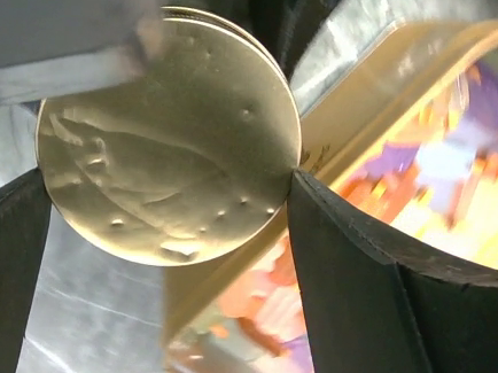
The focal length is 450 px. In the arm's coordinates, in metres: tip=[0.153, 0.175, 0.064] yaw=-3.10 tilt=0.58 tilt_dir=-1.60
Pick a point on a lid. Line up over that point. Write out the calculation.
Lid: pixel (169, 145)
Spot straight below the gripper: (167, 181)
Error right in the picture ≈ 0.001 m
Error up in the picture ≈ 0.015 m
Picture right, in the arm's axes = (cos(yaw), sin(yaw)) = (cos(-3.10), sin(-3.10)) = (-0.999, -0.042)
Picture up, in the arm's axes = (-sin(yaw), cos(yaw)) = (0.042, -0.999)
Move = error right × picture right + error up × picture up = 0.001 × (-0.999, -0.042) + 0.015 × (0.042, -0.999) = (0.000, -0.015) m
Target = tip + move = (0.153, 0.175) + (0.000, -0.015) = (0.153, 0.160) m
Length of the move = √(0.000² + (-0.015)²) = 0.015 m
Lined up to begin with (within 0.02 m)? 0.015 < 0.02, so yes
